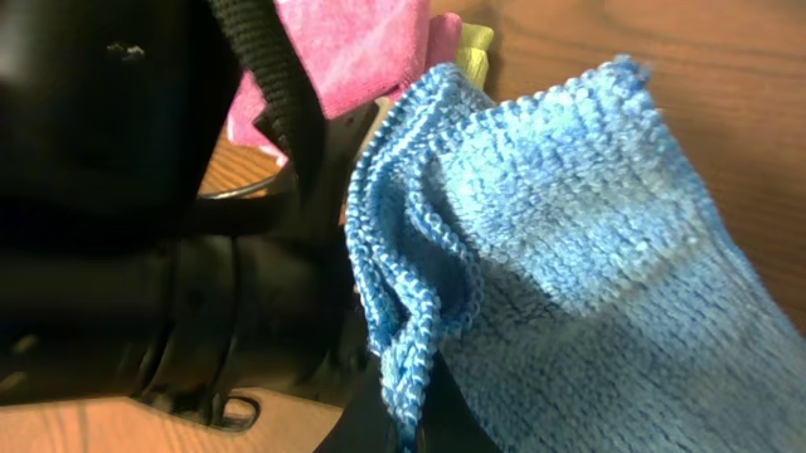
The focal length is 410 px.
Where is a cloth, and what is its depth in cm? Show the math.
Pixel: (476, 33)
Endpoints: (458, 53), (487, 58)
Size in the image = √((487 − 458)² + (58 − 53)²) = 29 px
Real size ≈ 2.2 cm
Depth = focal length × real size ÷ size in the image = 410 × 2.2 ÷ 29 = 31.1 cm
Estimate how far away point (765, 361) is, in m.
0.108
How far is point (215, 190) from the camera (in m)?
0.425
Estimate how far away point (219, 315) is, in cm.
11.3
